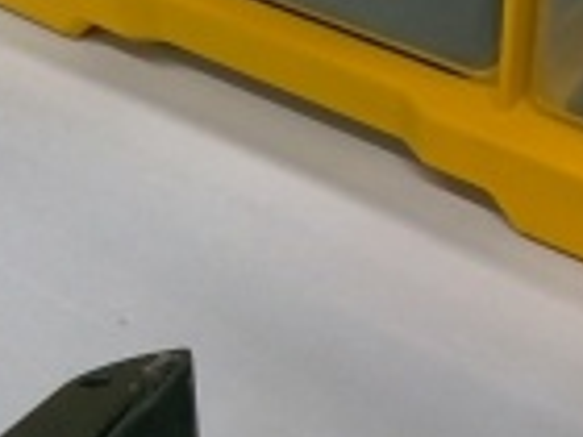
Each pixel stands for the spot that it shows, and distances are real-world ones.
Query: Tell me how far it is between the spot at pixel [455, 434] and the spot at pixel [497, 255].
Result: Close to 0.048 m.
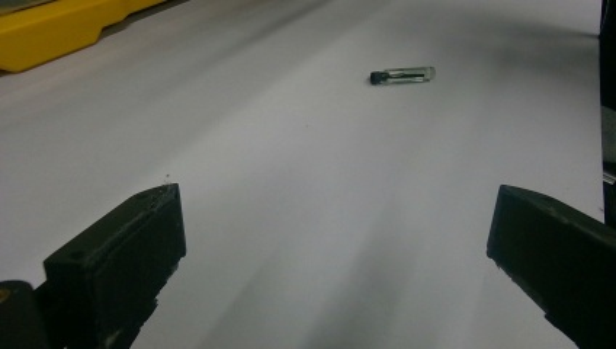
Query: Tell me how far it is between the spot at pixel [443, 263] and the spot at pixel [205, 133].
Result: Close to 0.142 m.
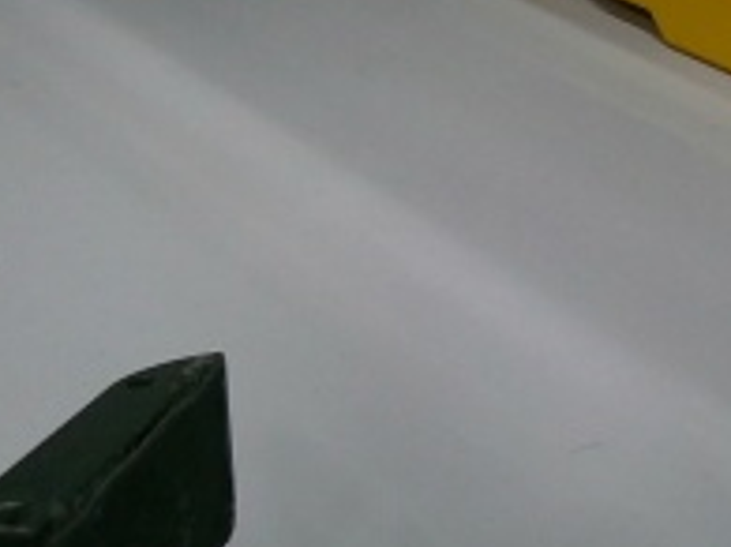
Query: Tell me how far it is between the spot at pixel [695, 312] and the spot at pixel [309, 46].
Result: Close to 0.143 m.
